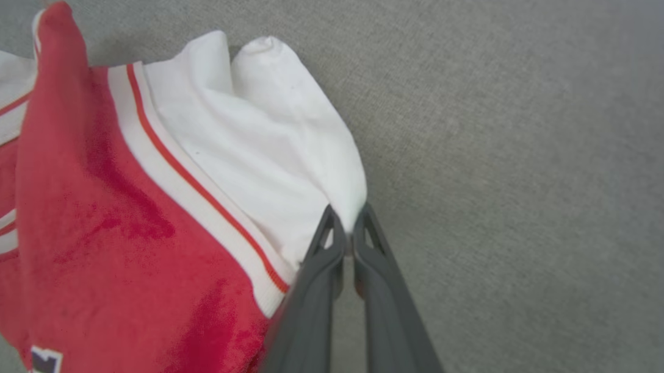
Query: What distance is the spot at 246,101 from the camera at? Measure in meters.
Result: 0.143 meters.
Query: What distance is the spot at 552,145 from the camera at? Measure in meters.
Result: 0.150 meters.
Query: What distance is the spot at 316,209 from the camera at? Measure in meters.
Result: 0.124 meters.
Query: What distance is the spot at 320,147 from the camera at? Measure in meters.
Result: 0.128 meters.
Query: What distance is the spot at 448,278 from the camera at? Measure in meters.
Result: 0.143 meters.
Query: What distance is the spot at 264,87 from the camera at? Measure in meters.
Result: 0.152 meters.
